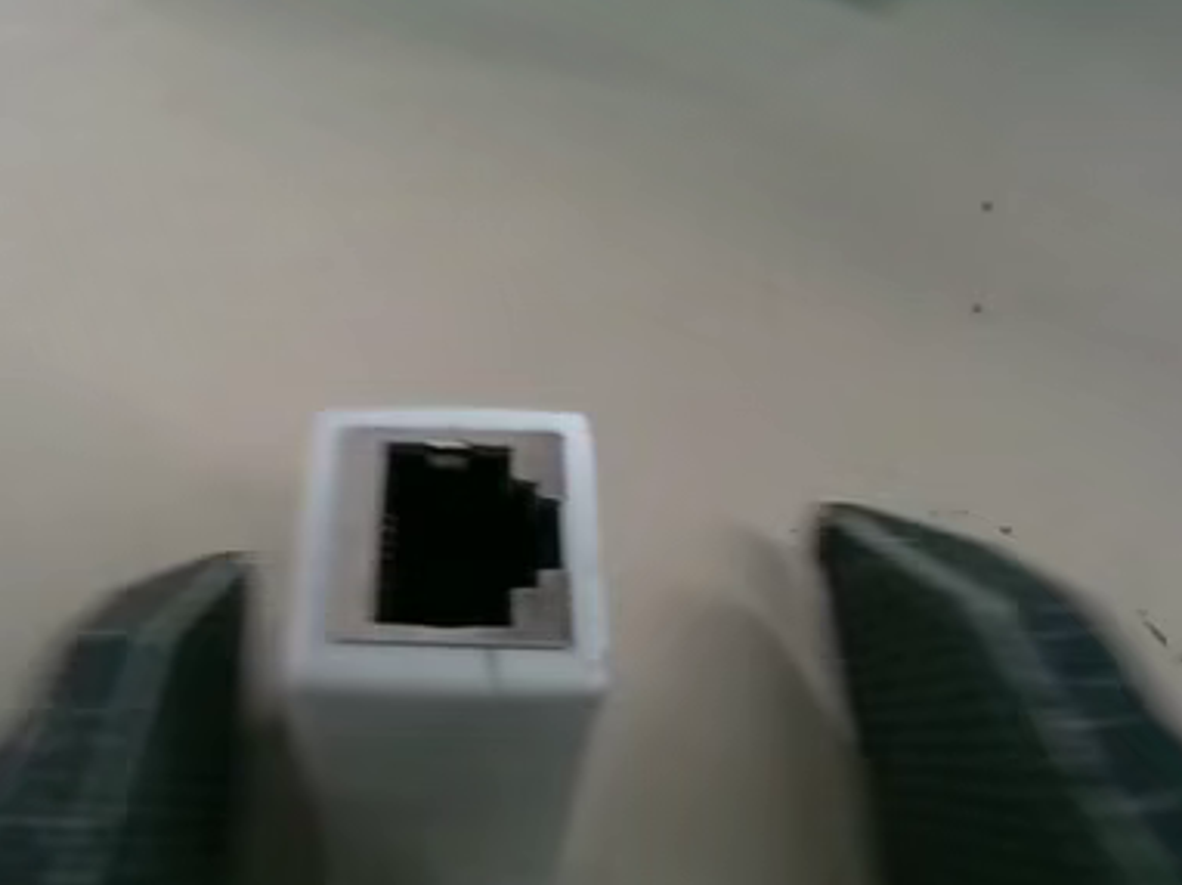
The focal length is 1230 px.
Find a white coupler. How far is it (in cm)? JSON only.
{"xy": [453, 638], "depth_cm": 7.3}
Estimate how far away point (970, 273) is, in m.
0.136
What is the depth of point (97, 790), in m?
0.070
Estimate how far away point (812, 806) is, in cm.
9.4
